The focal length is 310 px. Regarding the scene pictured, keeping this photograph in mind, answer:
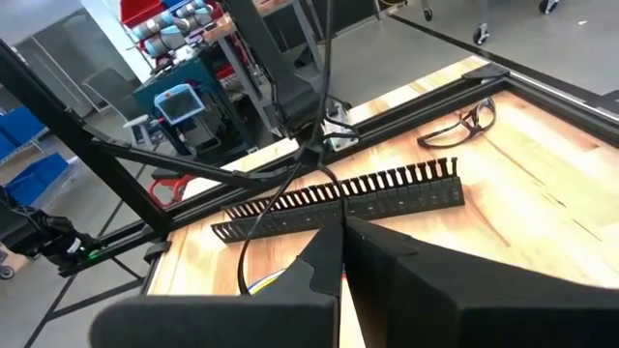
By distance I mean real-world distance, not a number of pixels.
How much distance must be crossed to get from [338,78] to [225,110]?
135.8 centimetres

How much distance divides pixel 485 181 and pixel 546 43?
2449 millimetres

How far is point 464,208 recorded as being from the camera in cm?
40.9

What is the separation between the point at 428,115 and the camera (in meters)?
0.579

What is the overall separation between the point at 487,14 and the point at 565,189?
3277 millimetres

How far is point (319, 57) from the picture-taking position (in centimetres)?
239.1

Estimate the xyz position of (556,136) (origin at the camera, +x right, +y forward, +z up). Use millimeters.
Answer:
(346, 437, 55)

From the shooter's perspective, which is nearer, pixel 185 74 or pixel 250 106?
pixel 185 74

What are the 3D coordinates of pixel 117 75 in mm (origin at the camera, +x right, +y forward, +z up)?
(-1784, 2868, 924)

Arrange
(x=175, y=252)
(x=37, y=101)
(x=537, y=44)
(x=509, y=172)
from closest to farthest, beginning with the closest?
(x=509, y=172) < (x=37, y=101) < (x=175, y=252) < (x=537, y=44)

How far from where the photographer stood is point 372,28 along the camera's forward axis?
4.122m

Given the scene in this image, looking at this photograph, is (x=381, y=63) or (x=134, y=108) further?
(x=381, y=63)

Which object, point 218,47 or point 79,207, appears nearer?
point 218,47

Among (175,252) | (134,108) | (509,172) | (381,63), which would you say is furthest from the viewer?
(381,63)

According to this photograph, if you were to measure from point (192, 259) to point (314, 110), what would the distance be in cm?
34.5

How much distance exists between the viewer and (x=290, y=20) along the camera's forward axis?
328.2 cm

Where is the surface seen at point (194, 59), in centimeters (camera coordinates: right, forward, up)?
(-81.6, 219.5, 82.1)

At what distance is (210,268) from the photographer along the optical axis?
52.9 centimetres

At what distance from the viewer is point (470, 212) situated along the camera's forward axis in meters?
0.402

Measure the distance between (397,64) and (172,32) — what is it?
1950 mm

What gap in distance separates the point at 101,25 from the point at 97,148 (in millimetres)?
4577

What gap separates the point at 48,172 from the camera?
3471 mm

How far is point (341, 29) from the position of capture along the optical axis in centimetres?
432.3
